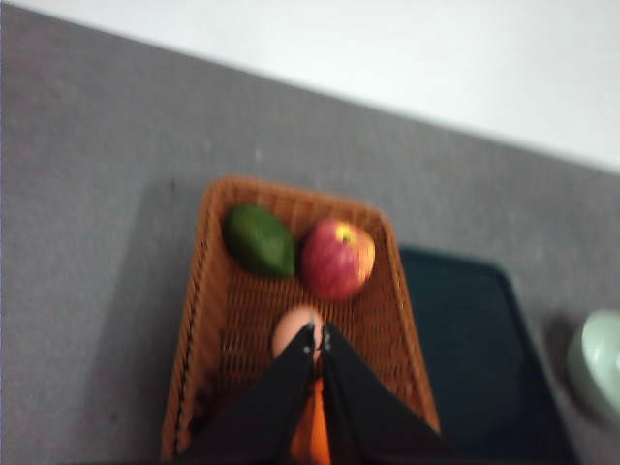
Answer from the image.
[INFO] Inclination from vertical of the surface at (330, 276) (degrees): 18 degrees
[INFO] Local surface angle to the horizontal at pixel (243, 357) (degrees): 0 degrees
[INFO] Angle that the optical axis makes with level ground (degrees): 46 degrees
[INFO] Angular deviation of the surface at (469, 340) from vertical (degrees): 89 degrees
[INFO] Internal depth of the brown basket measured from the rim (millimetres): 54 mm
